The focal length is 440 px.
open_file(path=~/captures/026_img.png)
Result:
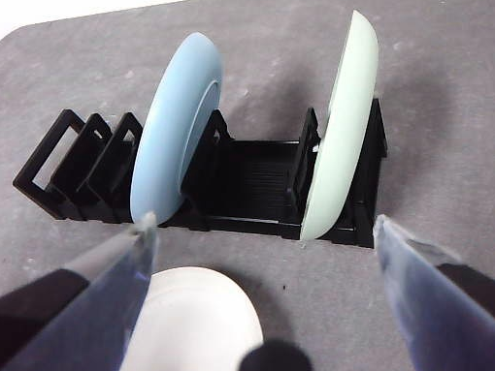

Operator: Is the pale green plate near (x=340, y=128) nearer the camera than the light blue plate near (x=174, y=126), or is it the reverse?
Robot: pale green plate
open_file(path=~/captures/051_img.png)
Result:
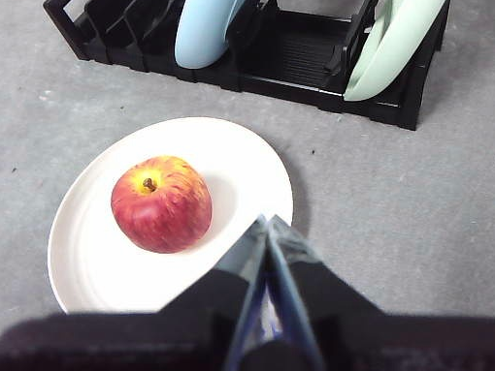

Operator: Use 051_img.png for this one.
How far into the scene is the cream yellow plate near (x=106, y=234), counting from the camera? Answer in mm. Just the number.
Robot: 376
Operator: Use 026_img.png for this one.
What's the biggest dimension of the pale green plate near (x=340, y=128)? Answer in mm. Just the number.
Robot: 171
